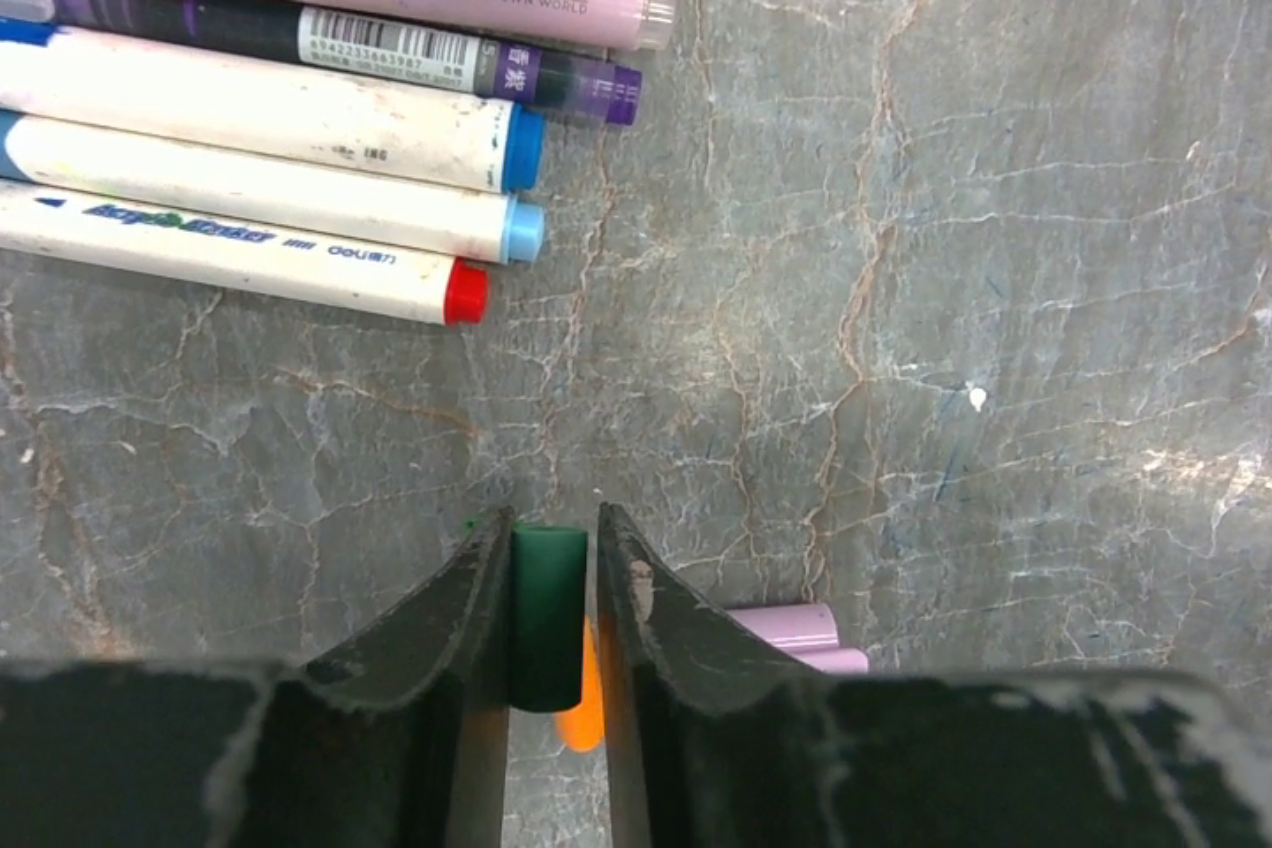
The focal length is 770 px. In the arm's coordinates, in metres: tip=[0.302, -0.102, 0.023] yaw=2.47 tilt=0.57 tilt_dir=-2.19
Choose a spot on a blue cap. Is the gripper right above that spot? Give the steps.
Blue cap: at (525, 124)
Going straight down, the gripper lands at: (556, 521)
Offset right in the image ≈ -0.005 m
Offset up in the image ≈ 0.072 m
Image right, in the arm's axes = (cos(yaw), sin(yaw)) = (cos(2.47), sin(2.47)) = (-0.783, 0.622)
Image up, in the arm's axes = (-sin(yaw), cos(yaw)) = (-0.622, -0.783)
Move = offset right · image right + offset up · image up = -0.005 · (-0.783, 0.622) + 0.072 · (-0.622, -0.783) = (-0.041, -0.059) m
New position = tip + move = (0.302, -0.102) + (-0.041, -0.059) = (0.261, -0.161) m
Length of the move = √((-0.041)² + (-0.059)²) = 0.072 m
Lined up (within 0.02 m)? 0.072 ≥ 0.02, so no
